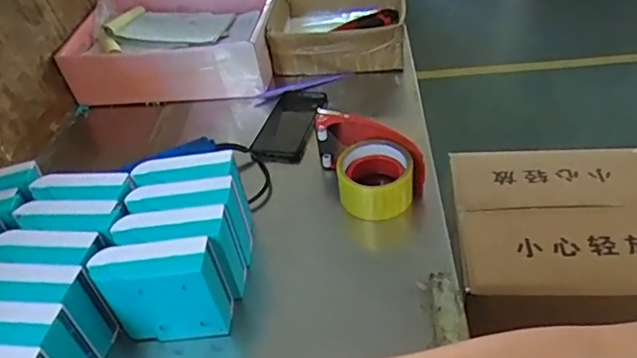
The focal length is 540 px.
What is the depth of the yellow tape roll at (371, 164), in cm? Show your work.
Opposite edges: (374, 139), (374, 221)
Real size ≈ 10.0 cm
Size in pixels = 221 - 139 = 82 px
Distance = focal length × real size / size in pixels = 540 × 10.0 / 82 = 65.9 cm
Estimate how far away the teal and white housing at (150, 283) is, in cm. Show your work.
Opposite edges: (97, 288), (227, 289)
Real size ≈ 13.2 cm
Size in pixels = √((227 - 97)² + (289 - 288)²) = 130 px
Distance = focal length × real size / size in pixels = 540 × 13.2 / 130 = 54.8 cm
